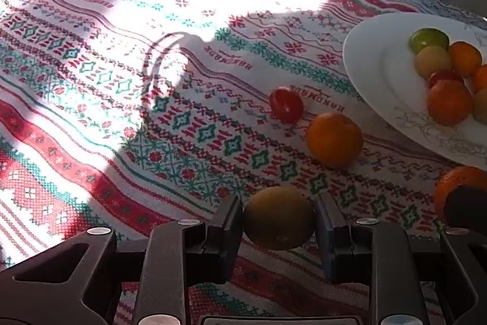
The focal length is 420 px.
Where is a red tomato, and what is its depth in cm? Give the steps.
Location: (285, 103)
Edge pixels: (271, 94), (301, 116)
Apparent span = √((301 - 271)² + (116 - 94)²) = 37 px
Real span ≈ 2.3 cm
Depth = focal length · real span / apparent span = 420 · 2.3 / 37 = 26.1 cm
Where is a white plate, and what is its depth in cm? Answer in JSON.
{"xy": [378, 58], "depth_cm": 31.7}
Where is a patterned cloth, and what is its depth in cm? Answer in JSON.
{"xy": [101, 90], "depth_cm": 25.0}
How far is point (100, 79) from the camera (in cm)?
25.8
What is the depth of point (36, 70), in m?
0.25
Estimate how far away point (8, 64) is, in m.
0.25
